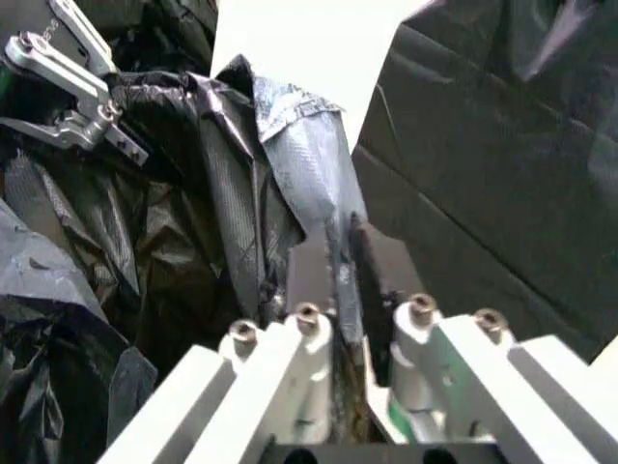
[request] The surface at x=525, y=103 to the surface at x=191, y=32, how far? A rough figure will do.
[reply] It's about 0.67 m.
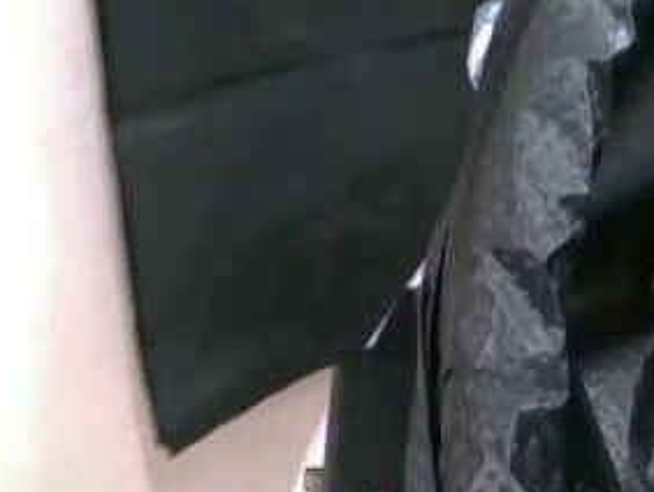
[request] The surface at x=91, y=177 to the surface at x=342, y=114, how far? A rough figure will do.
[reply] It's about 0.10 m.
